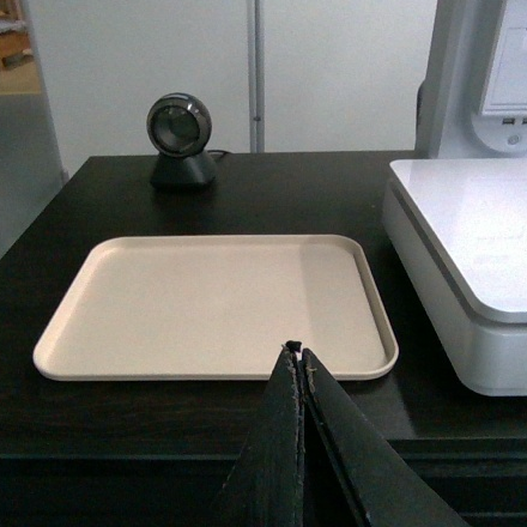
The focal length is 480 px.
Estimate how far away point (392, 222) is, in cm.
53.3
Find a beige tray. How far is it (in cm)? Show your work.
Pixel: (177, 306)
Edge pixels: (57, 308), (382, 307)
Span in the image = sqrt((382 - 57)^2 + (308 - 307)^2) = 325 px
Physical span: about 30.9 cm
Depth = focal length * physical span / span in the image = 480 * 30.9 / 325 = 45.6 cm
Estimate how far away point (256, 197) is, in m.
0.70
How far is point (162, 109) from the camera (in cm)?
68.2
